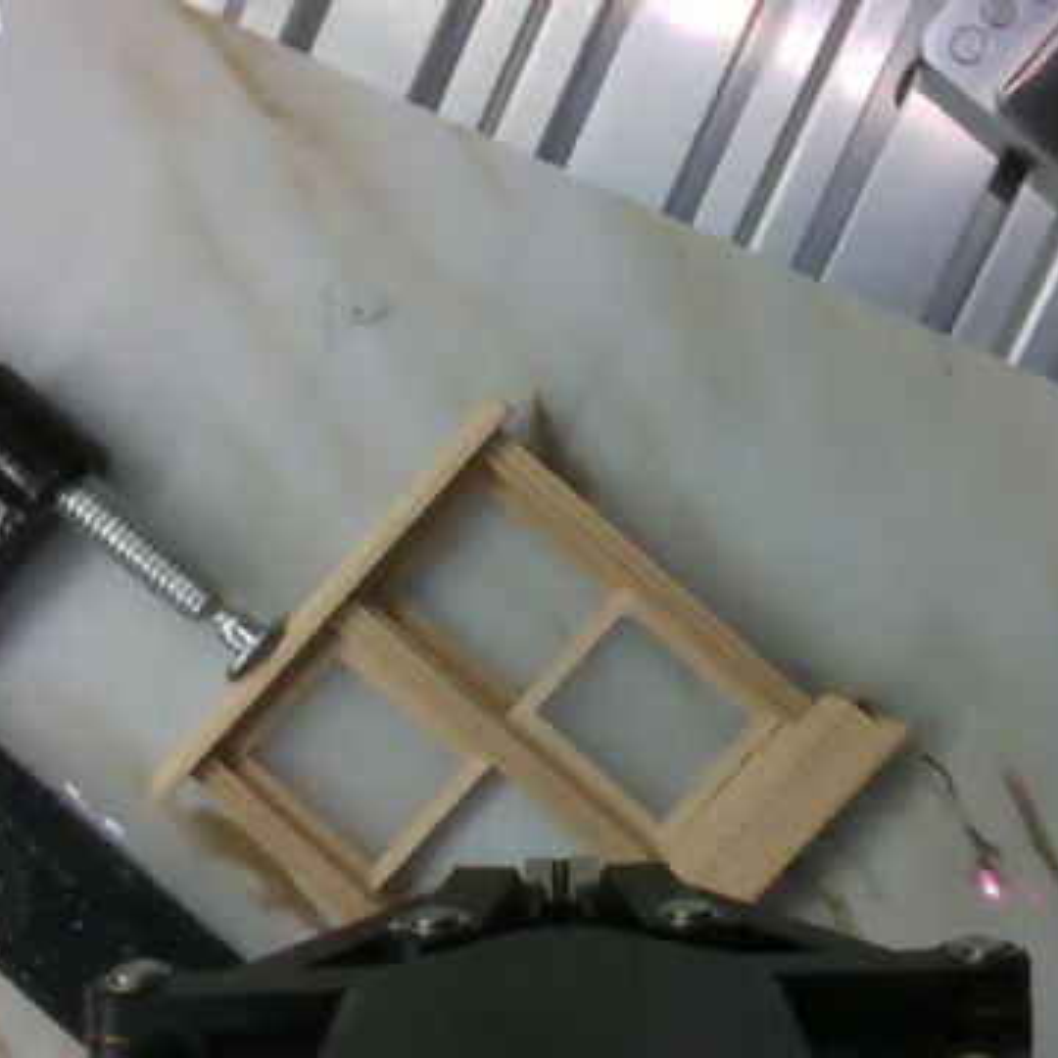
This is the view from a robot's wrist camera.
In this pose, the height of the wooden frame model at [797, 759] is 2 cm.
